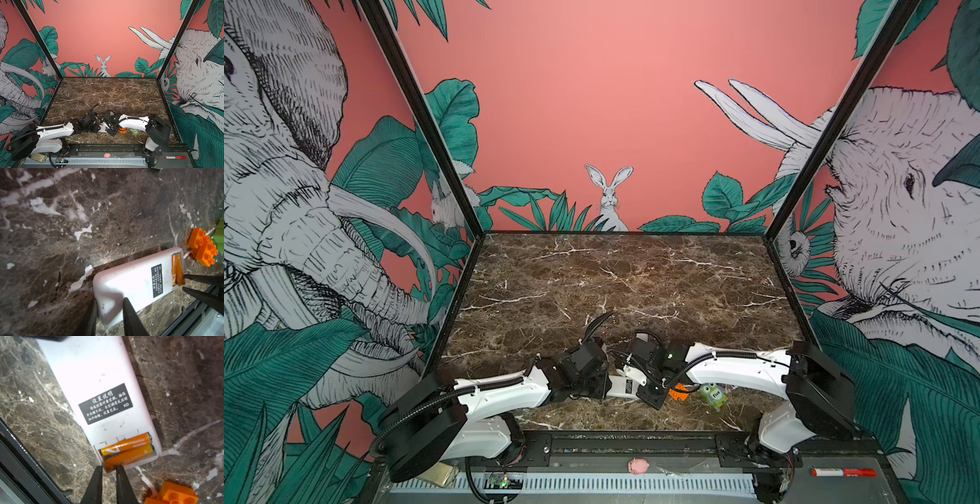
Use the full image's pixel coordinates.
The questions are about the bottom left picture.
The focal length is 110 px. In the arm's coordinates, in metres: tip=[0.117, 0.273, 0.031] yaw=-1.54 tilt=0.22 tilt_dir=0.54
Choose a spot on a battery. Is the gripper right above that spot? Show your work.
Battery: pixel (130, 456)
Spot straight below the gripper: (107, 470)
Offset right in the picture ≈ 0.018 m
Offset up in the picture ≈ 0.013 m
Picture right, in the arm's axes = (cos(yaw), sin(yaw)) = (cos(-1.54), sin(-1.54)) = (0.031, -1.000)
Picture up, in the arm's axes = (-sin(yaw), cos(yaw)) = (1.000, 0.031)
Move = offset right × picture right + offset up × picture up = 0.018 × (0.031, -1.000) + 0.013 × (1.000, 0.031) = (0.014, -0.018) m
Target = tip + move = (0.117, 0.273) + (0.014, -0.018) = (0.131, 0.255) m
Length of the move = √(0.014² + (-0.018)²) = 0.023 m
Lined up (within 0.02 m)? 0.023 ≥ 0.02, so no
